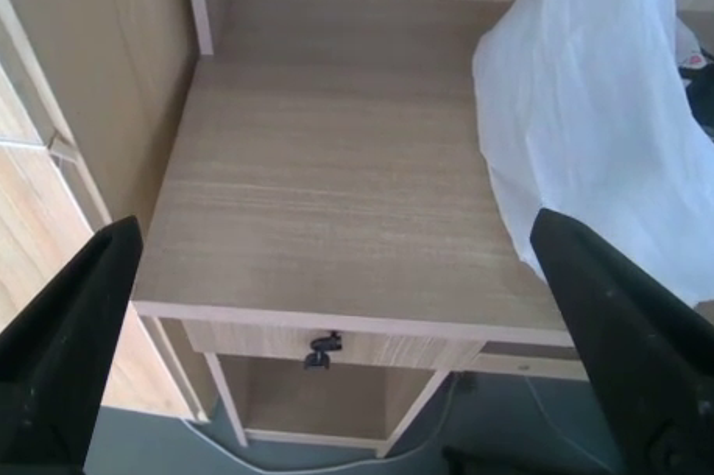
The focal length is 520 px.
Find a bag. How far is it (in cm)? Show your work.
Position in the image: (599, 134)
Edges: (494, 192), (692, 118)
Size in the image = sqrt((692 - 494)^2 + (192 - 118)^2) = 211 px
Actual size ≈ 15.6 cm
Depth = focal length * actual size / size in the image = 520 * 15.6 / 211 = 38.4 cm
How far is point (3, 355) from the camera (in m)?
0.087
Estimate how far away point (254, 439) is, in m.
1.004
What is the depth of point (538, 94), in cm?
41.0
